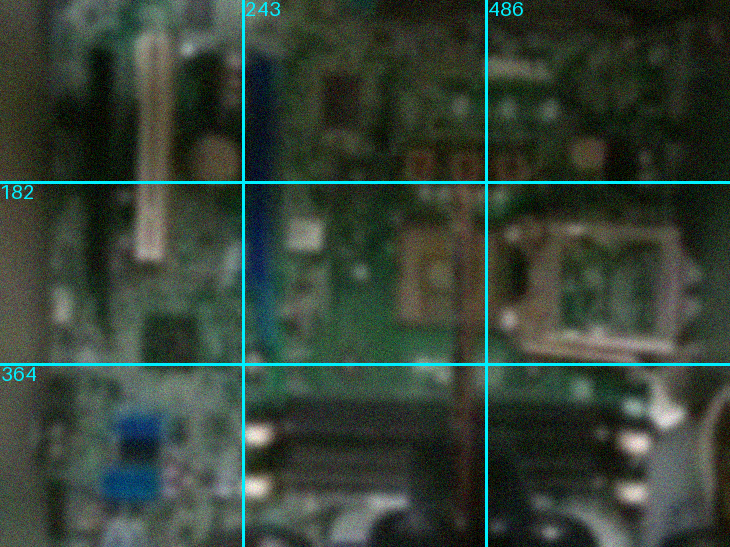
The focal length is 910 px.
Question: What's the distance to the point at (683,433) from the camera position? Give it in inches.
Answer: Around 15.2 inches.

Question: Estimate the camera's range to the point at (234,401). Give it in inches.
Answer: I'd estimate 14.6 inches.

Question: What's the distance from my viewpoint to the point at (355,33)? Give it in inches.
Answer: I'd estimate 13.8 inches.

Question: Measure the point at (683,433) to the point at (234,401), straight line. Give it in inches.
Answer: About 7.5 inches.

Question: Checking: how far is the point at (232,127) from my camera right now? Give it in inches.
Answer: The point at (232,127) sits about 13.9 inches away.

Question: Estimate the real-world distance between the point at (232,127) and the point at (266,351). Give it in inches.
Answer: Estimated: 3.6 inches.

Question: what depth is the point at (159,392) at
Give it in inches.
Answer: Estimated at 14.6 inches.

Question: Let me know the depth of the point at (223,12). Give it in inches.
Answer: Estimated at 13.7 inches.

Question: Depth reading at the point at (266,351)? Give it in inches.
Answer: The camera is 14.5 inches from the point at (266,351).

